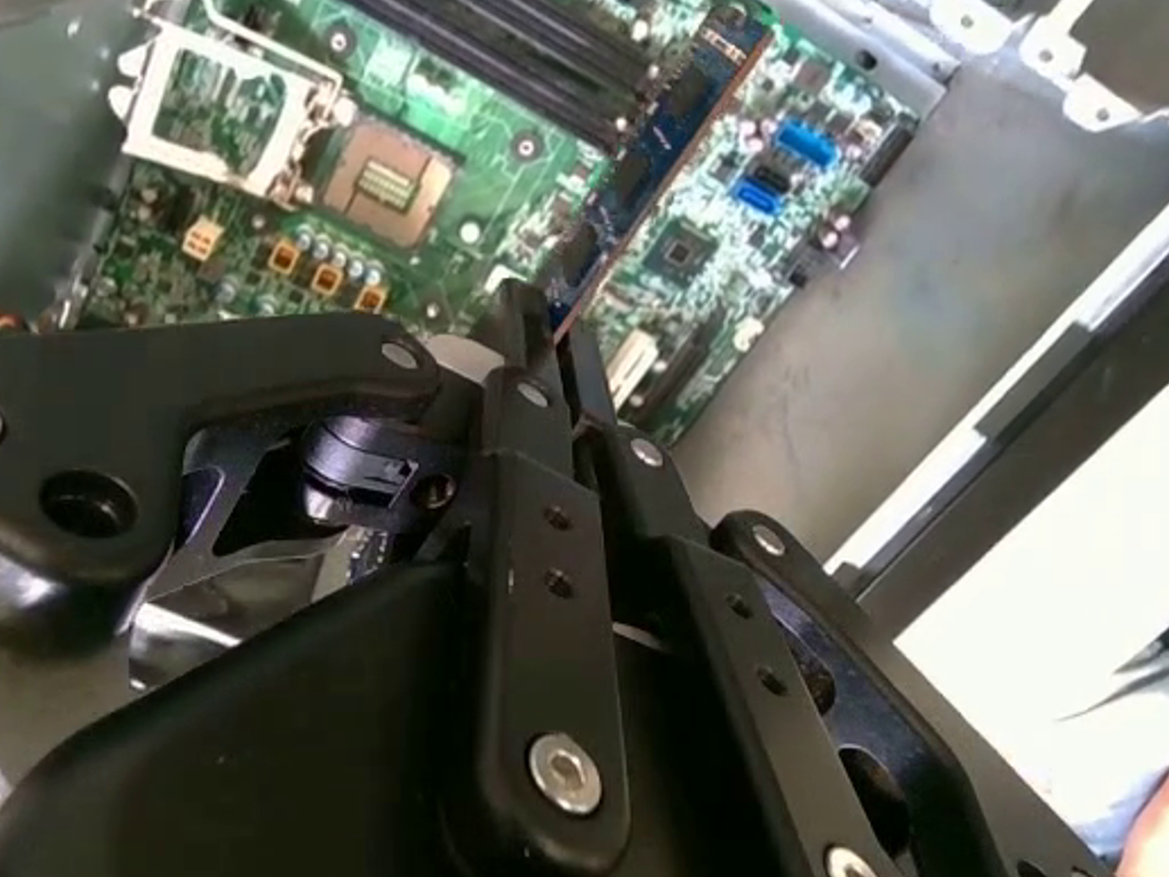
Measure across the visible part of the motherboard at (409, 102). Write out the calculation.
Actual span ≈ 25.8 cm
Endpoints: (143, 49), (866, 195)
Span in the image = √((866 - 143)² + (195 - 49)²) = 738 px
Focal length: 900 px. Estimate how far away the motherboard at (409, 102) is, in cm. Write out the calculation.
Depth = focal length × actual span / span in the image = 900 × 25.8 / 738 = 31.5 cm
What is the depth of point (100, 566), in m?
0.067
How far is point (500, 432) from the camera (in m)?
0.110
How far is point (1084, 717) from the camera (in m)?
0.730
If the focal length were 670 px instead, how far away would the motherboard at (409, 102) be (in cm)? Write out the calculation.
Depth = focal length × actual span / span in the image = 670 × 25.8 / 738 = 23.4 cm
